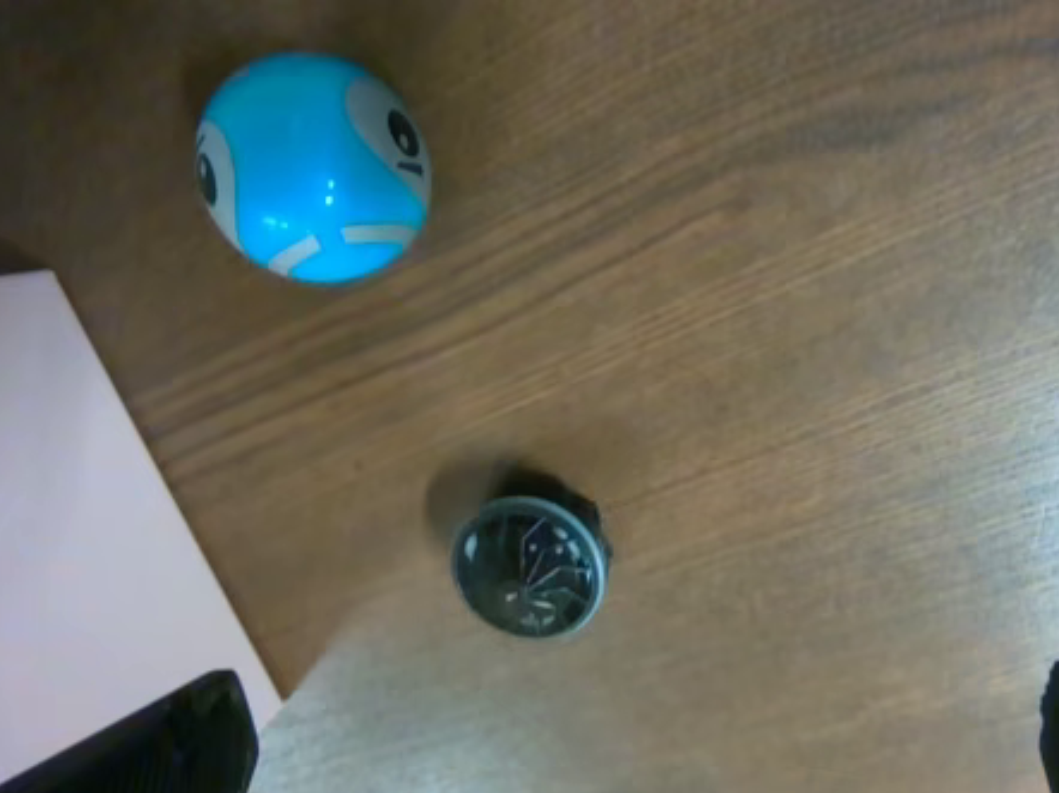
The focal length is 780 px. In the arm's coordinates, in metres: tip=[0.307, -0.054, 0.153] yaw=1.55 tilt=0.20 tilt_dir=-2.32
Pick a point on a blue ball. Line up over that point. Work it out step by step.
Blue ball: pixel (310, 144)
Going straight down, the gripper lands at: (707, 390)
Gap right in the picture ≈ -0.096 m
Gap up in the picture ≈ 0.072 m
Picture right, in the arm's axes = (cos(yaw), sin(yaw)) = (cos(1.55), sin(1.55)) = (0.021, 1.000)
Picture up, in the arm's axes = (-sin(yaw), cos(yaw)) = (-1.000, 0.021)
Move = gap right × picture right + gap up × picture up = -0.096 × (0.021, 1.000) + 0.072 × (-1.000, 0.021) = (-0.074, -0.094) m
New position = tip + move = (0.307, -0.054) + (-0.074, -0.094) = (0.233, -0.148) m
Length of the move = √((-0.074)² + (-0.094)²) = 0.120 m
Lined up before the move (within 0.02 m)? 0.120 ≥ 0.02, so no
